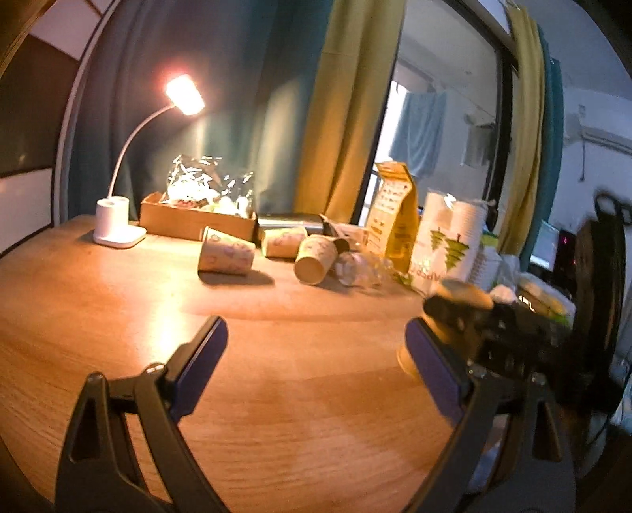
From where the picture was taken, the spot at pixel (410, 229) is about 539 millimetres away.
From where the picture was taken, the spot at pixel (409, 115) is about 1555 millimetres away.
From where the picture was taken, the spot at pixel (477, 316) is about 129 millimetres away.
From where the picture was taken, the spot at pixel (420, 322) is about 104 millimetres away.
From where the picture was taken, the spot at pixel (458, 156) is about 1759 millimetres away.
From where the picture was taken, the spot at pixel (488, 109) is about 1579 millimetres away.
